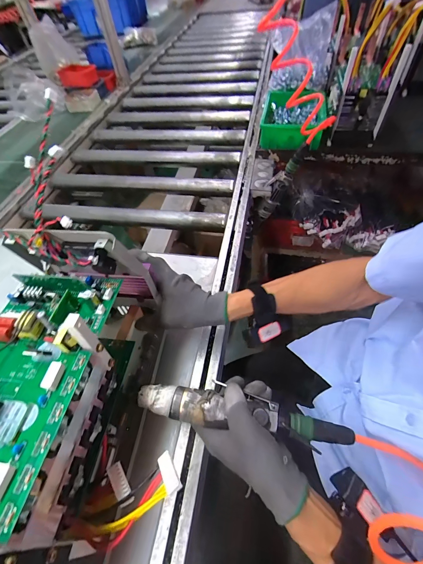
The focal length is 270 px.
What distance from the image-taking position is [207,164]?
89.4 centimetres

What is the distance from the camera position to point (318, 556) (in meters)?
0.264

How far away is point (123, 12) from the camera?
6.373ft

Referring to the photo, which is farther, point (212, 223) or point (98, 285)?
point (212, 223)

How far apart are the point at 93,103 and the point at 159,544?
1399mm

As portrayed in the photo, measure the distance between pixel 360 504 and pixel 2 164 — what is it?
47.42 inches

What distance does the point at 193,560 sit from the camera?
845 mm

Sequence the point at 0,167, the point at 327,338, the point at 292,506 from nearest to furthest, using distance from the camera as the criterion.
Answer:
the point at 292,506 → the point at 327,338 → the point at 0,167

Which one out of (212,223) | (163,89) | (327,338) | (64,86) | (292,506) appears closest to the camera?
(292,506)

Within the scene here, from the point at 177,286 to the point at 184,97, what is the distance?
3.993 ft

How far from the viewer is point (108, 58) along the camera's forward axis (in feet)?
3.944

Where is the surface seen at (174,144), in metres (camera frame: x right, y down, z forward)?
(-0.142, -0.524, 1.023)

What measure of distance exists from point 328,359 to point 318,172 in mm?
844

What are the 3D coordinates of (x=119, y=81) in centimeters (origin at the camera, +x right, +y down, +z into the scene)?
(-42.7, -92.5, 123.6)

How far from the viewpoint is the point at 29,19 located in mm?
1095

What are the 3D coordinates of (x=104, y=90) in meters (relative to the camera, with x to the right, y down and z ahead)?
(-0.516, -0.923, 1.288)

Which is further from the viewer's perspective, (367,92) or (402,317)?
(367,92)

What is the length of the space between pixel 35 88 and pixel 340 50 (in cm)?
116.0

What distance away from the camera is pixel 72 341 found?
259mm

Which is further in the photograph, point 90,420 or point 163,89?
point 163,89

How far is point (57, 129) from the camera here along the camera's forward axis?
3.904 feet

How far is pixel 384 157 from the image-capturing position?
29.95 inches

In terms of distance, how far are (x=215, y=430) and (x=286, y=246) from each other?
0.891m
